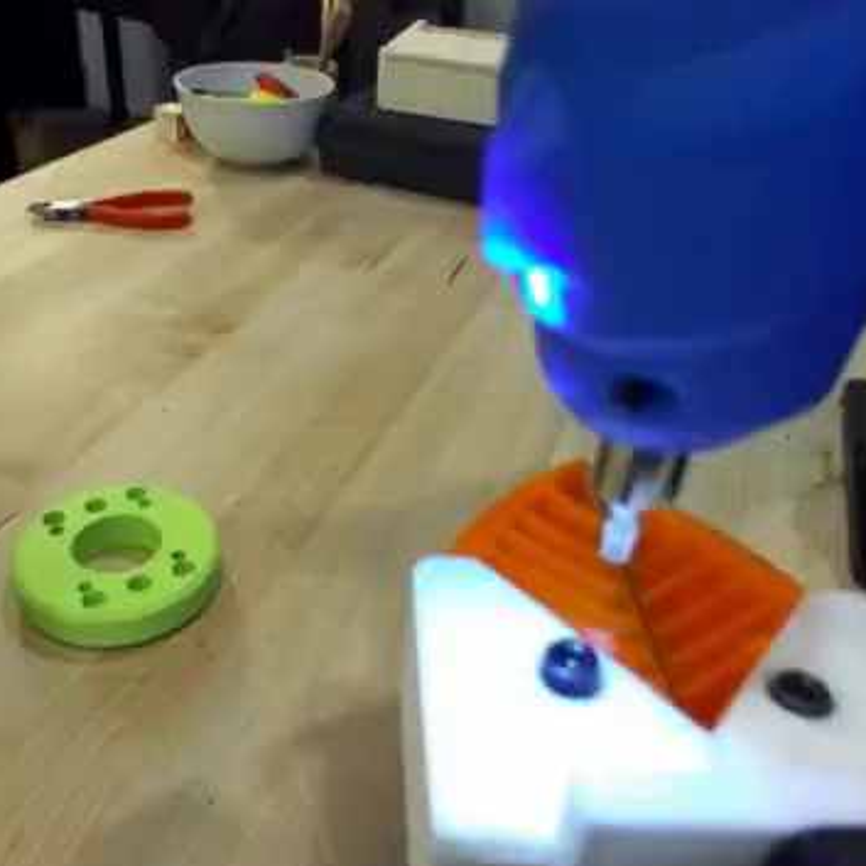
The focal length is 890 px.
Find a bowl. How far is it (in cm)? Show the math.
Position in the image: (258, 111)
Opposite edges: (182, 114), (322, 114)
Apparent span = 322 - 182 = 140 px
Physical span ≈ 13.0 cm
Depth = focal length * physical span / apparent span = 890 * 13.0 / 140 = 82.6 cm
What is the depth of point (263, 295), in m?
0.636
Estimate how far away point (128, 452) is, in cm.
47.6
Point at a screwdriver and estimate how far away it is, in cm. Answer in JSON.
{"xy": [722, 224], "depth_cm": 7.6}
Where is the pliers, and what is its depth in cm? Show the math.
Position in the image: (114, 212)
Opposite edges: (30, 209), (192, 209)
Apparent span = 192 - 30 = 162 px
Physical span ≈ 13.1 cm
Depth = focal length * physical span / apparent span = 890 * 13.1 / 162 = 72.0 cm
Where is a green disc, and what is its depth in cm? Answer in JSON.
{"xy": [114, 558], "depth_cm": 40.4}
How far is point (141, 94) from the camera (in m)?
2.712
